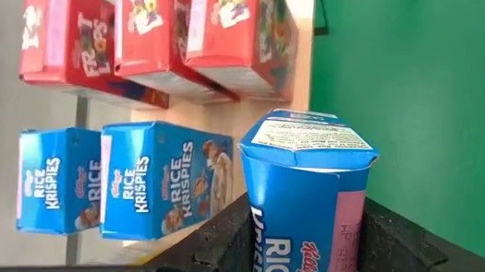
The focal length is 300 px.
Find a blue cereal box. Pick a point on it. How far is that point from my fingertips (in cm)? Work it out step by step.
Where the fingertips would meet: pixel (302, 204), depth ≈ 11.0 cm
Blue cereal box: pixel (57, 203), depth ≈ 19.6 cm
Ahead = object depth - fingertip depth = 19.6 - 11.0 = 8.6 cm
Right of the fingertips ≈ -15.4 cm
Down from the fingertips ≈ 1.5 cm
Distance = √(ahead² + right² + down²) = √(8.6² + (-15.4)² + 1.5²) = 17.7 cm
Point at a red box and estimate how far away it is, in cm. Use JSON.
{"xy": [67, 33], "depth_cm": 20.4}
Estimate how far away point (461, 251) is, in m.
0.063
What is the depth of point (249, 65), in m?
0.173
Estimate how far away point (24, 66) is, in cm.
20.6
